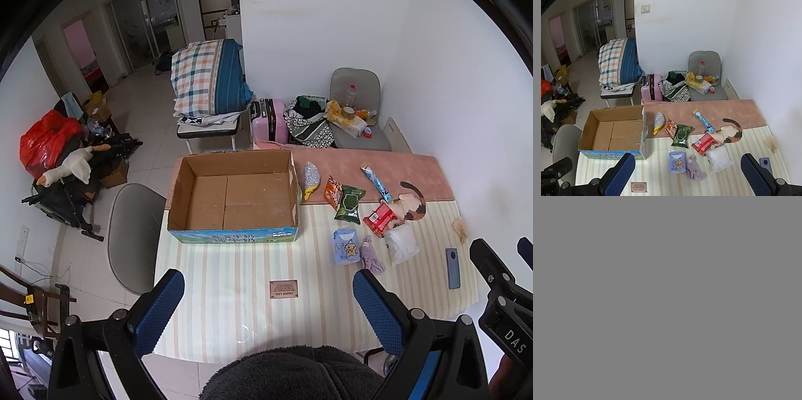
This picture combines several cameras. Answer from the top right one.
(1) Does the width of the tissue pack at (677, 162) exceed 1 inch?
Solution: yes
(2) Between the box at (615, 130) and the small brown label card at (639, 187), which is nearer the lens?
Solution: the small brown label card
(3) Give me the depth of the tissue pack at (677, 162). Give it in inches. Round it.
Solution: 21 inches
